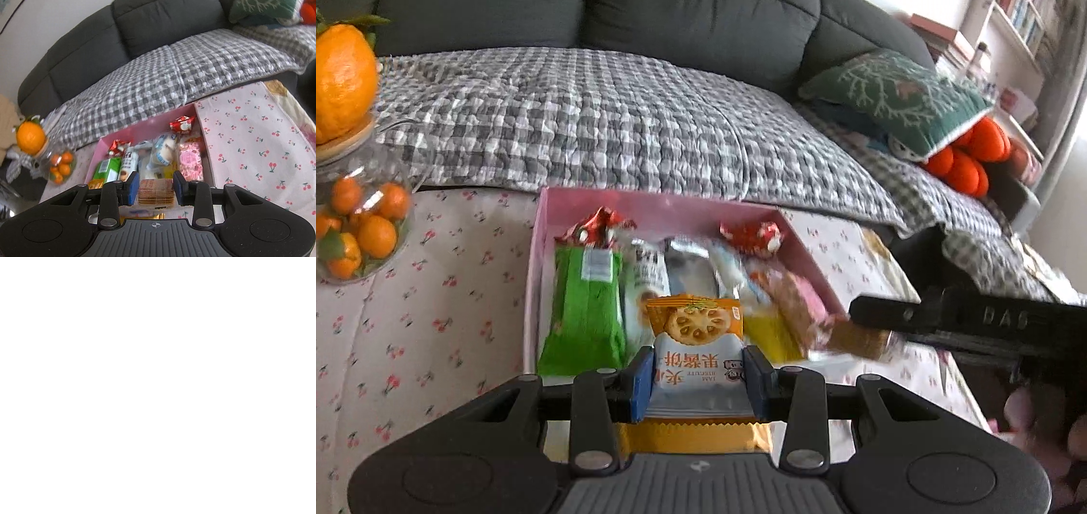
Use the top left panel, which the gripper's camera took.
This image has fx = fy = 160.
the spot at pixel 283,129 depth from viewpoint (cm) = 23
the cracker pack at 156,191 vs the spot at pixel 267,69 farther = spot at pixel 267,69
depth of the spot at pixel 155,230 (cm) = 5
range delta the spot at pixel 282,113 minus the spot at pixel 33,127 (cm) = -12
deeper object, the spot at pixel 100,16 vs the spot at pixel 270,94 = spot at pixel 100,16
